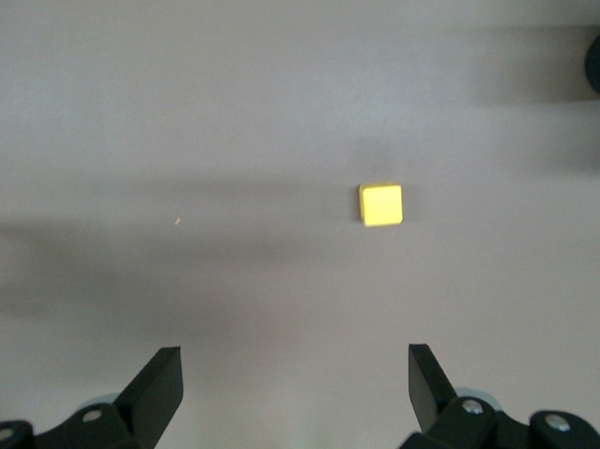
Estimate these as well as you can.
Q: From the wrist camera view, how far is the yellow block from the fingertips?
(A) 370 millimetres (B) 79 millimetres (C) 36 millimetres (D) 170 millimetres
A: (A)
